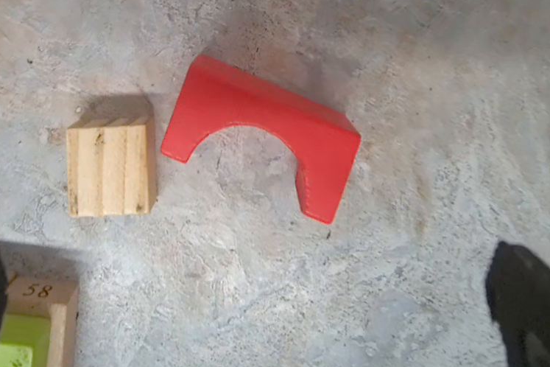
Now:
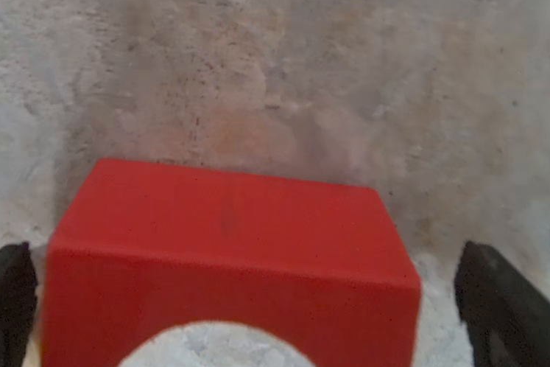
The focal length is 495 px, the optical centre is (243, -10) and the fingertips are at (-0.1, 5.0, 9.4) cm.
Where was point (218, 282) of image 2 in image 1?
[264, 109]
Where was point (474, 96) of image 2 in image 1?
[409, 79]
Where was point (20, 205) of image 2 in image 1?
[147, 69]
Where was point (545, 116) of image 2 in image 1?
[446, 101]
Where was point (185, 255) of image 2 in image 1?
[251, 91]
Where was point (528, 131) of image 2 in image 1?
[435, 107]
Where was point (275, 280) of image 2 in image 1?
[292, 113]
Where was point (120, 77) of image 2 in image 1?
[222, 13]
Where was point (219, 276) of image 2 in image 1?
[265, 106]
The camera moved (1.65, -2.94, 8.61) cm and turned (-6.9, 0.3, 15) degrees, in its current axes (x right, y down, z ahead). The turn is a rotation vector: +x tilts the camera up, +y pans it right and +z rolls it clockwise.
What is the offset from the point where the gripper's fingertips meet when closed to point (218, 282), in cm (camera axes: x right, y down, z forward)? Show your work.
Same point in image 1: (264, 109)
Lens distortion: small
With the camera's turn undone = (264, 109) rotated by (6.9, -0.3, -15) degrees = (283, 39)
Shift in y = 39 - 282 = -243 px
Pixels from centre = 39 - (-10) = 49 px
Depth = (focal length * move down - pixels from centre * move ahead) / shift = (495 * (-2.94) - 49 * 8.61) / (-243) = (-1455.3 - 421.89) / (-243) = -1877.19 / (-243) = 7.7 cm
Right of the camera ≈ -0.4 cm
Down from the camera ≈ 4.2 cm
From the fingertips = (right, down, depth) - fingertips = (-0.4, 4.2, 7.7) - (-0.1, 5.0, 9.4) = (-0.3, -0.8, -1.7) cm
Between the fingers? maybe
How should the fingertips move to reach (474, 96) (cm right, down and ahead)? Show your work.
Same point in image 1: (409, 79)
Lens distortion: small
With the camera's turn undone = (409, 79) rotated by (6.9, -0.3, -15) degrees = (414, -26)
Shift in y = -26 - 96 = -122 px
Pixels from centre = -26 - (-10) = -16 px
Depth = (focal length * move down - pixels from centre * move ahead) / shift = (495 * (-2.94) - (-16) * 8.61) / (-122) = (-1455.3 - (-137.76)) / (-122) = -1317.54 / (-122) = 10.8 cm
Right of the camera = (x - centre x) * depth / focal length = (474 - 243) * 10.8 / 495 = 5.0 cm
Down from the camera = (y - centre y) * depth / focal length = (96 - (-10)) * 10.8 / 495 = 2.3 cm
From the fingertips = (right, down, depth) - fingertips = (5.0, 2.3, 10.8) - (-0.1, 5.0, 9.4) = (5.1, -2.7, 1.4) cm
Between the fingers? no
